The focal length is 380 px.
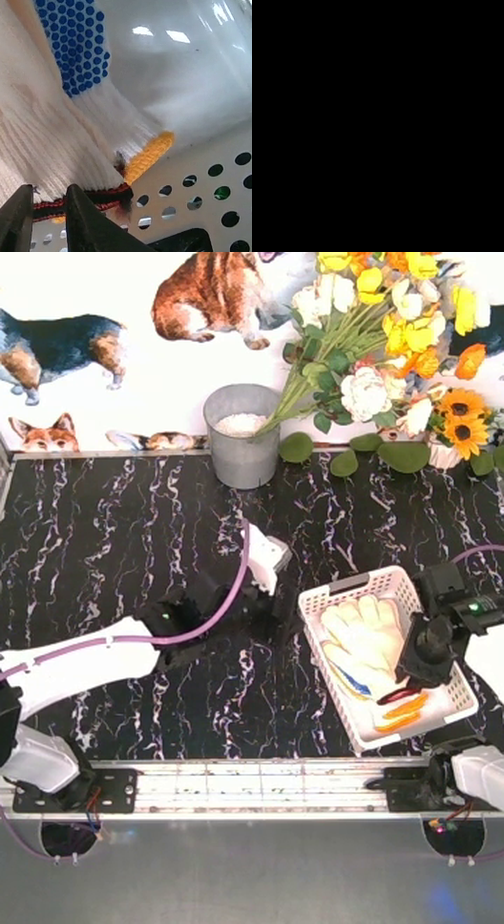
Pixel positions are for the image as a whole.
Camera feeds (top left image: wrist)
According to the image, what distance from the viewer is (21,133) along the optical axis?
146mm

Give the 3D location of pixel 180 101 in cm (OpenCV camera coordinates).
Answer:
(2.8, -1.3, 20.5)

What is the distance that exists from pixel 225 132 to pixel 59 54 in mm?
109

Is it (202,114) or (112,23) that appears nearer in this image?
(112,23)

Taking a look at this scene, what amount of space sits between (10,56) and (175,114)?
0.108 meters

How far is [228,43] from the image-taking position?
185mm

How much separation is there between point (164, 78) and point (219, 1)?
0.043m

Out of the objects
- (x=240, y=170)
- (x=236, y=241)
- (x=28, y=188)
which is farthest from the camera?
(x=240, y=170)

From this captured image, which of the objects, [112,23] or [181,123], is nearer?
[112,23]

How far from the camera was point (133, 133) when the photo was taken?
6.57 inches

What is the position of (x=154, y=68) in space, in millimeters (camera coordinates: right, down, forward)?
(13, -29, 193)

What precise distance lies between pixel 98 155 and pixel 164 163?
80 millimetres

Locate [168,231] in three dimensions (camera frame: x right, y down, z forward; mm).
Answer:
(21, 54, 197)

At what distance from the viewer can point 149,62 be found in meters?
0.191

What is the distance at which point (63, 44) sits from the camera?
14.4 cm

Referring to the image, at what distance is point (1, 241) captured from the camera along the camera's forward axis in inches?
3.18

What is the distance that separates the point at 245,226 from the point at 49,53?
11.4 cm

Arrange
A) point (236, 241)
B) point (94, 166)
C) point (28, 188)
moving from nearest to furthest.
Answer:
1. point (28, 188)
2. point (94, 166)
3. point (236, 241)

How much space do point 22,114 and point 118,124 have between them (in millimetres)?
43

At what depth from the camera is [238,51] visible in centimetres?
18.8

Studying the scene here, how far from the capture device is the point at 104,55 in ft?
0.481

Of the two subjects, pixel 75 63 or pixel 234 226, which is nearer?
pixel 75 63

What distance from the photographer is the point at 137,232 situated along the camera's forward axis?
20.5 cm
